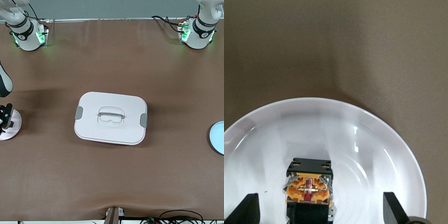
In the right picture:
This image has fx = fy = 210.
Is the orange switch seen at column 310, row 191 less than 1 inch from where the fingers end?
yes
